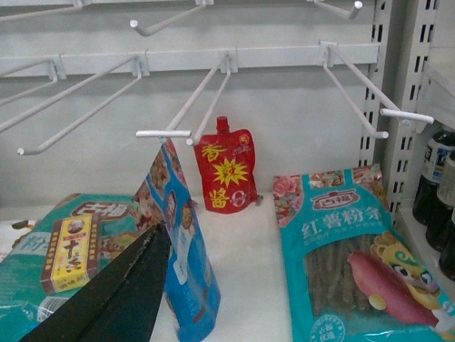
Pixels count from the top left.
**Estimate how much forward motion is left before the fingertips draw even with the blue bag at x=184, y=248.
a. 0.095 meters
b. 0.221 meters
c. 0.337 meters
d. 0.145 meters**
b

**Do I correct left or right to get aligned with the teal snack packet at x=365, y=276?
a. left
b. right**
b

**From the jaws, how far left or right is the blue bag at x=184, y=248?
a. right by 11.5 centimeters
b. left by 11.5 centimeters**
b

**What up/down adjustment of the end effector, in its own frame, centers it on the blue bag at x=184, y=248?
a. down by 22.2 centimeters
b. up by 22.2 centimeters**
a

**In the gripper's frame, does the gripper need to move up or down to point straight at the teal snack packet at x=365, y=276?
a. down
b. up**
a

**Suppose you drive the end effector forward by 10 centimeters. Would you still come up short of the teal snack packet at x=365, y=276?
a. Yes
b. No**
a

